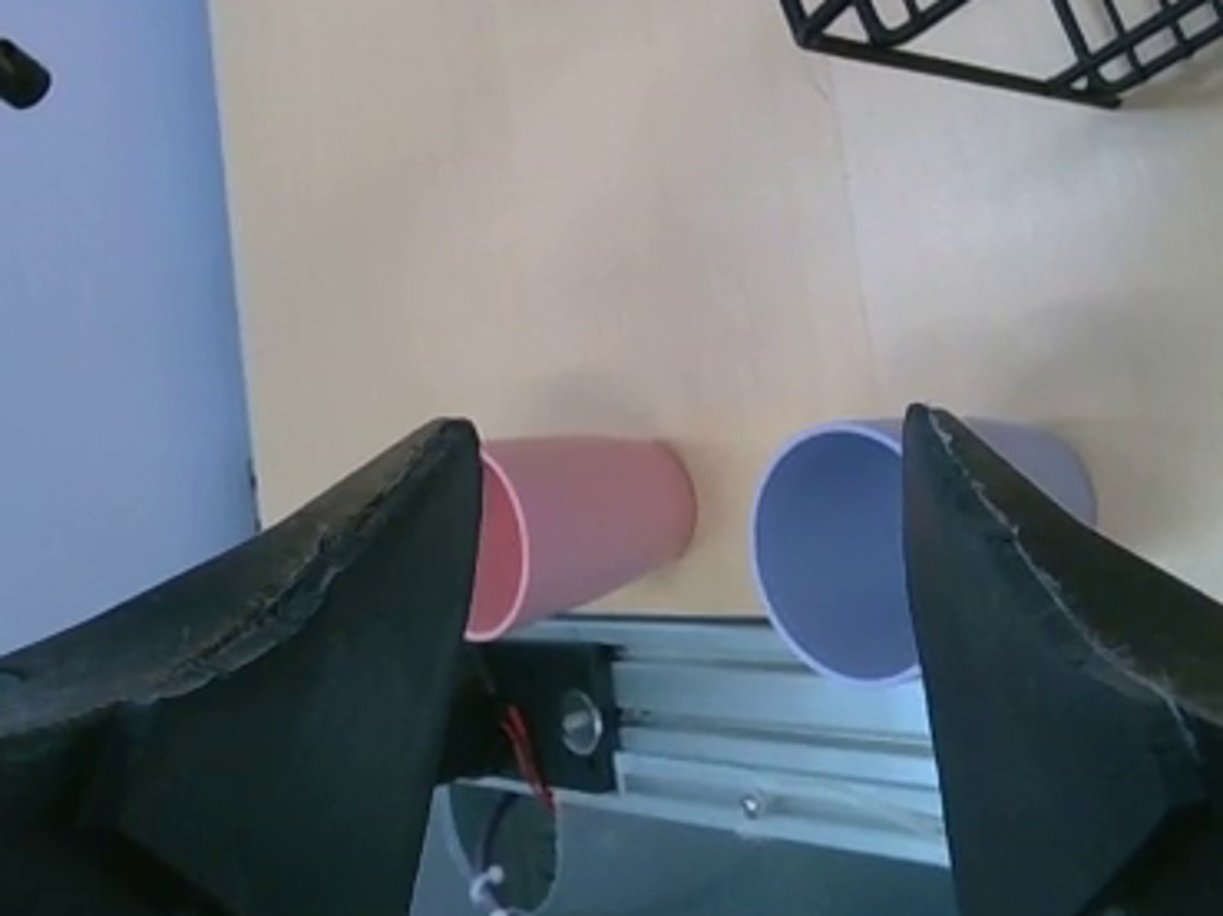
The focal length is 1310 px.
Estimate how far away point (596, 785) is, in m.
0.611
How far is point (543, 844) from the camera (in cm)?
65.0
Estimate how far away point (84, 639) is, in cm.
8.6
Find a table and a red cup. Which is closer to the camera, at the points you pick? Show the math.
Table: pixel (530, 74), depth: about 63.9 cm
Red cup: pixel (583, 514), depth: about 51.1 cm
Depths: 51.1 < 63.9
Closer: red cup
